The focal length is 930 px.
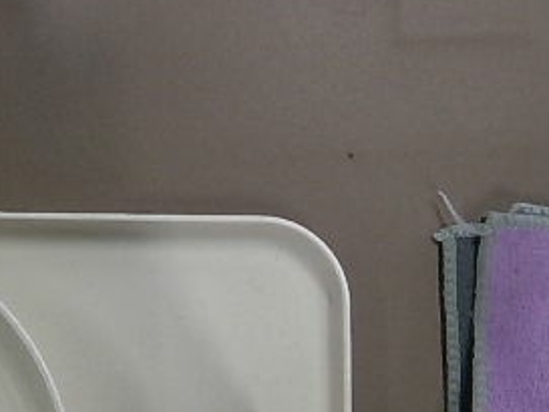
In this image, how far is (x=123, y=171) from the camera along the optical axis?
0.37 m

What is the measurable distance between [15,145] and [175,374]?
0.11m

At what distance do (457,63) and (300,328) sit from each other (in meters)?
0.13

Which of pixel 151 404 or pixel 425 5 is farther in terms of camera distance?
pixel 425 5

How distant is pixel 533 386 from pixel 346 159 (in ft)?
0.38

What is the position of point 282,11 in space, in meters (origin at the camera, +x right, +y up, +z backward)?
(0.003, 0.081, -0.392)

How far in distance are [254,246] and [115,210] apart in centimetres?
5.8

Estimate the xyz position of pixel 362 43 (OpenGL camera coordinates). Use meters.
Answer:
(0.036, 0.067, -0.394)

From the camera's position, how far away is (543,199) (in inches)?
15.46

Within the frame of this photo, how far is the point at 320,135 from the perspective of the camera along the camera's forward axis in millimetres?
386

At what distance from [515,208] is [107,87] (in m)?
0.17

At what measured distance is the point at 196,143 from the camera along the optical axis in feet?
1.24

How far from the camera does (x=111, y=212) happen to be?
0.37 meters

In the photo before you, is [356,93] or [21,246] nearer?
[21,246]

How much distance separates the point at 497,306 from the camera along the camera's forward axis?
14.71 inches

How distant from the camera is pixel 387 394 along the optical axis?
0.37 metres

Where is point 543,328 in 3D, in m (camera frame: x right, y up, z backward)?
(0.104, -0.048, -0.372)

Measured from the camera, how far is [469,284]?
0.38 metres

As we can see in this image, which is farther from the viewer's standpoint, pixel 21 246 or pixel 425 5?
pixel 425 5

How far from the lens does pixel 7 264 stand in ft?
1.18

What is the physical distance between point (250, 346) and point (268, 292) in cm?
2.3
